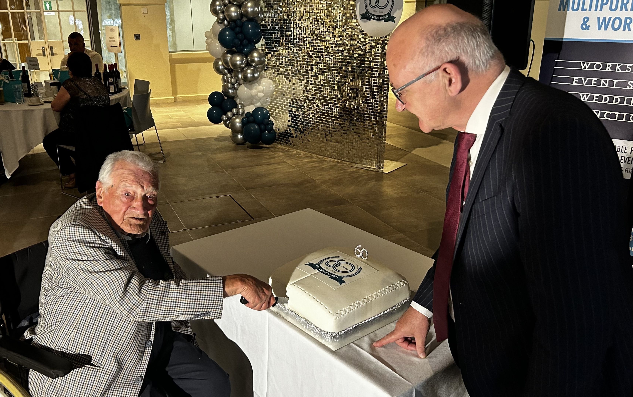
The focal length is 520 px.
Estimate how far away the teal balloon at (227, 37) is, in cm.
671.5
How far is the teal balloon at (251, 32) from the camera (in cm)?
674.6
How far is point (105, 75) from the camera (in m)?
6.203
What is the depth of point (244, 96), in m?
7.117
